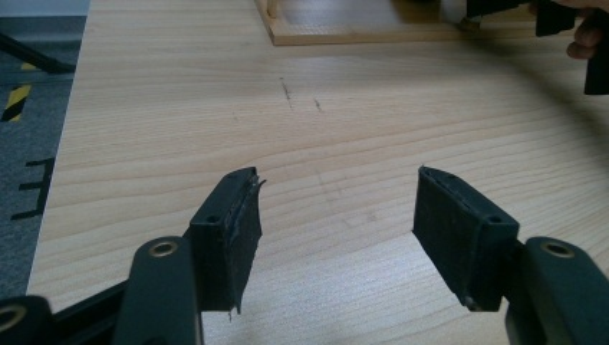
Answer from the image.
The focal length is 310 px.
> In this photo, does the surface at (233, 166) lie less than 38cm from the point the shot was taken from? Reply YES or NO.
YES
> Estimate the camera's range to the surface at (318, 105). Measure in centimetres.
23.8cm
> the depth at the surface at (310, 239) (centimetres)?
16.5cm
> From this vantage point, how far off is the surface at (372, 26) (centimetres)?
31.9cm
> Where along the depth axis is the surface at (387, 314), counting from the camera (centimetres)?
14.6cm
